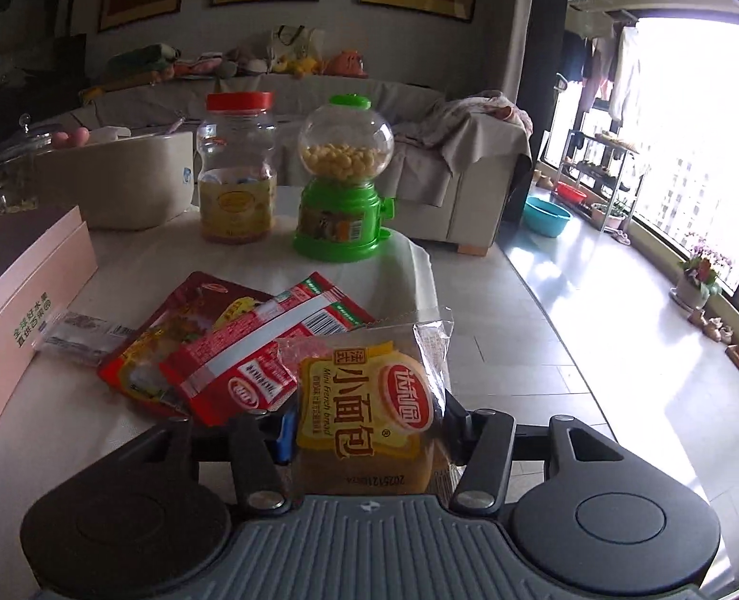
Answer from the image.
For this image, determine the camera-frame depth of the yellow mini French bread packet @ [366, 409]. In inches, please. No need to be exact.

Approx. 4 in

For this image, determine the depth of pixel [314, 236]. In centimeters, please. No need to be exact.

Approx. 32 cm

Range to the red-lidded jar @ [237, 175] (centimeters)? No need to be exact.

Approx. 30 cm

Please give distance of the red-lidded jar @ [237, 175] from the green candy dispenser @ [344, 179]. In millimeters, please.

Approx. 102 mm

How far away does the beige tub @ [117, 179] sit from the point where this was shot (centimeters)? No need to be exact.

Approx. 29 cm

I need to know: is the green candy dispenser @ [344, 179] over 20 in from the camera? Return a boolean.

False

